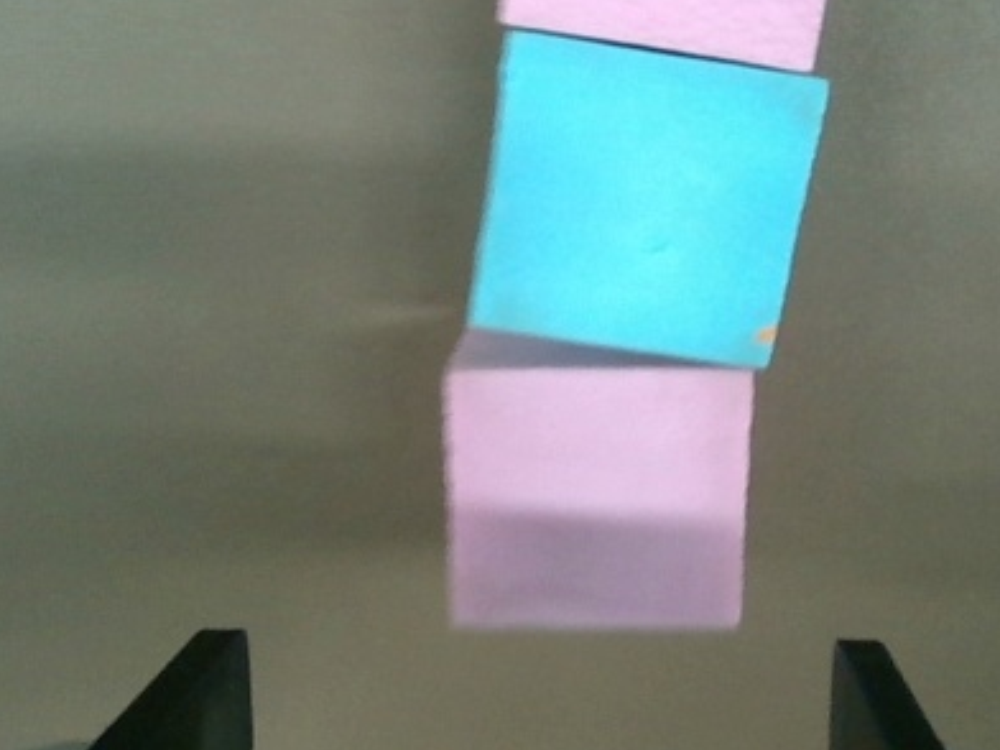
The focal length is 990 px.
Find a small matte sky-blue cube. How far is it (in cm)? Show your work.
Pixel: (651, 174)
Endpoints: (490, 177), (797, 225)
Apparent span = sqrt((797 - 490)^2 + (225 - 177)^2) = 311 px
Actual span: about 6.0 cm
Distance from the camera = focal length * actual span / apparent span = 990 * 6.0 / 311 = 19.1 cm
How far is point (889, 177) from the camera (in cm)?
24.3
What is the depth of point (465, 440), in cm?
20.1
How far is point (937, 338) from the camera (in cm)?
25.4
